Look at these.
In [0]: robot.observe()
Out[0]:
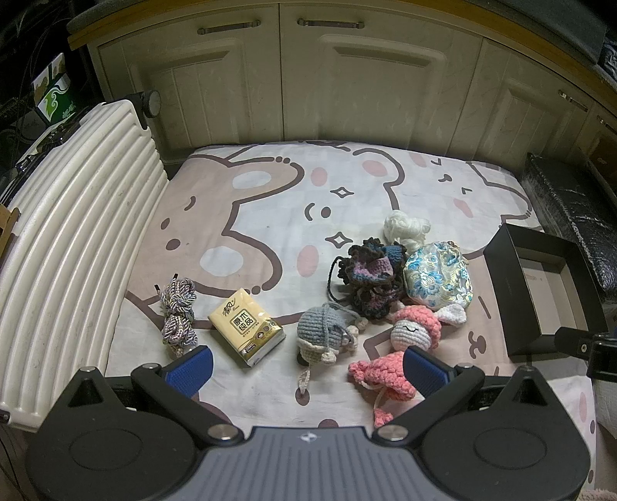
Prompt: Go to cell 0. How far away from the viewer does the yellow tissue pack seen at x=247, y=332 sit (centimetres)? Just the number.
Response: 29.0

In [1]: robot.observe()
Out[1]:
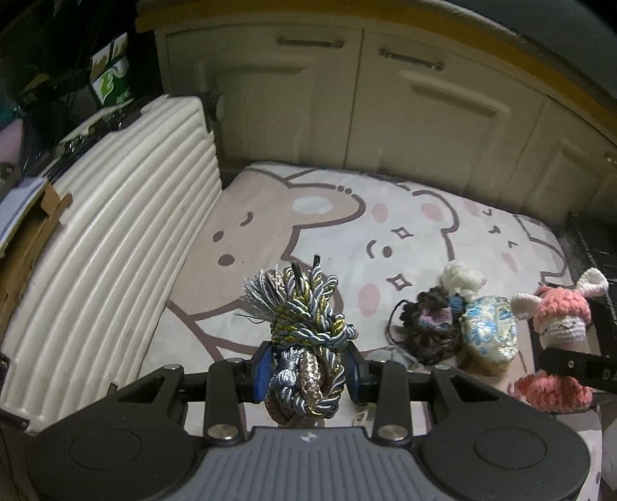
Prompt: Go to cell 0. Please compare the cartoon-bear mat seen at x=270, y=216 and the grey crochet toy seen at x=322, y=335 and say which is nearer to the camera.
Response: grey crochet toy

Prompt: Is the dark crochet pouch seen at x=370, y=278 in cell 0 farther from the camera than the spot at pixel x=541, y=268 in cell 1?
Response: No.

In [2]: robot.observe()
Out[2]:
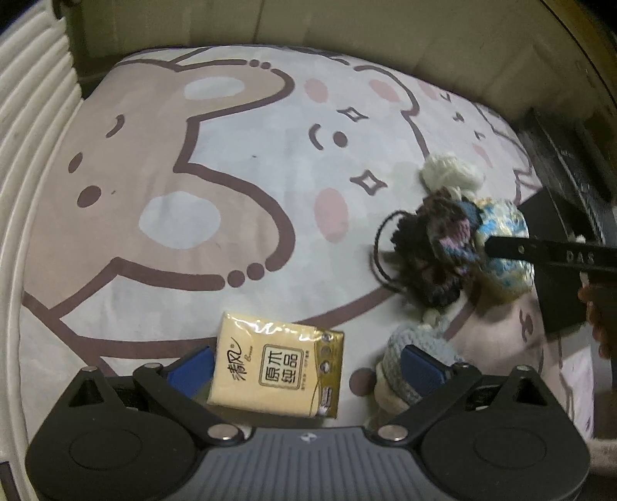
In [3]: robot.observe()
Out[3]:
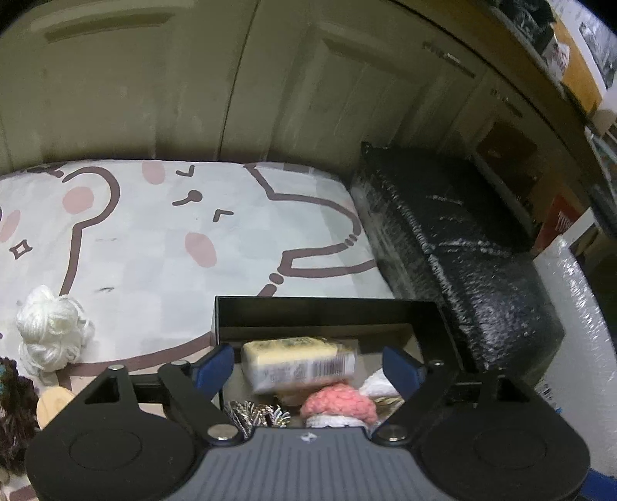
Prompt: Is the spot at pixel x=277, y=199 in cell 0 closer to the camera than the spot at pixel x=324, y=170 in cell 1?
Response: Yes.

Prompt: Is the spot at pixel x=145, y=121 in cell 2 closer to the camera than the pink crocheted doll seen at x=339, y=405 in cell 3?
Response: No.

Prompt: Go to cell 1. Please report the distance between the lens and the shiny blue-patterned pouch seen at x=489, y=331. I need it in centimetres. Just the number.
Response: 28.1

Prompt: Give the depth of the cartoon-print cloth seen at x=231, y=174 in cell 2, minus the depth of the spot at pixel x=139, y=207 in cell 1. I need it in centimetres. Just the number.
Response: -4.6

